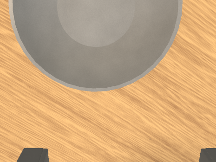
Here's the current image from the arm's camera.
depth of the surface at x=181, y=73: 0.239 metres.
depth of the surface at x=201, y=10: 0.218 metres.
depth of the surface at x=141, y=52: 0.207 metres.
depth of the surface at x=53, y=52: 0.207 metres.
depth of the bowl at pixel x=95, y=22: 0.215 metres.
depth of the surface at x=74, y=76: 0.205 metres.
